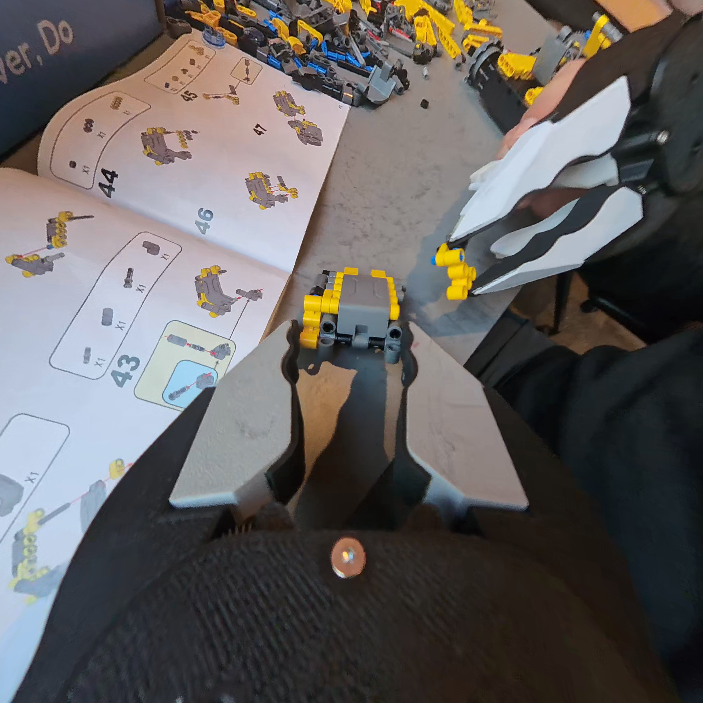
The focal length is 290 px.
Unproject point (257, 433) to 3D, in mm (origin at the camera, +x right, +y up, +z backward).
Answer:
(-24, -21, -77)

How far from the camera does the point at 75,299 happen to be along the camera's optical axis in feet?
0.383

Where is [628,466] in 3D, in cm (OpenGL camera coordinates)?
(16.0, -6.6, -17.0)

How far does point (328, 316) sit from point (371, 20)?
1.184ft

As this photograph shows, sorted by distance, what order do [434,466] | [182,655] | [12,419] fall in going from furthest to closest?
[12,419] > [434,466] > [182,655]

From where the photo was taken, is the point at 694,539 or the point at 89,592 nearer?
the point at 89,592

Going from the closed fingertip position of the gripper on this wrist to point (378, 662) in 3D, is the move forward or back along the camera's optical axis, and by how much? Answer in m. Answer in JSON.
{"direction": "back", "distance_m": 0.113}

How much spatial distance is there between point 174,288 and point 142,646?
0.122 m

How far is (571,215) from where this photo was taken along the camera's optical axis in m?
0.162

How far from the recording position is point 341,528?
132 millimetres

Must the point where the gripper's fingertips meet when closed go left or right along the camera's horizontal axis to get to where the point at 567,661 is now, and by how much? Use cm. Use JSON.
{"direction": "right", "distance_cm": 2.9}

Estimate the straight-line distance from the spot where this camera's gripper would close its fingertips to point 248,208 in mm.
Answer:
86

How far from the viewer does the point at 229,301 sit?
0.137 meters

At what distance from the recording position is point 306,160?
201 millimetres

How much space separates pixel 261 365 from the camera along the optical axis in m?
0.101

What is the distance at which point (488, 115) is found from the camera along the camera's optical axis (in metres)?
0.319

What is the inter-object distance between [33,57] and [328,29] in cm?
23.4

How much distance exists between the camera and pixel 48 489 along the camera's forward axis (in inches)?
4.01

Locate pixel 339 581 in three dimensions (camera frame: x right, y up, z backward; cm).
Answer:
(-0.2, -3.7, -4.7)

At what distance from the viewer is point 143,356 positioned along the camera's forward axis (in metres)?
0.121

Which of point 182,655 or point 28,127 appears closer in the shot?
point 182,655

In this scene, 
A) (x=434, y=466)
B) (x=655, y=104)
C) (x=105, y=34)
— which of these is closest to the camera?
(x=434, y=466)

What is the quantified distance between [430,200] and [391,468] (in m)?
0.204

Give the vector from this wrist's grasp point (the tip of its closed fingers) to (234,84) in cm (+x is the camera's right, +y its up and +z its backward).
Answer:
(-8.3, 17.5, -5.8)

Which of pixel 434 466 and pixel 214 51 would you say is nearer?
pixel 434 466

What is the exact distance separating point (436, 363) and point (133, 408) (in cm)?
11.8

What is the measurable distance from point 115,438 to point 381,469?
11.3 centimetres
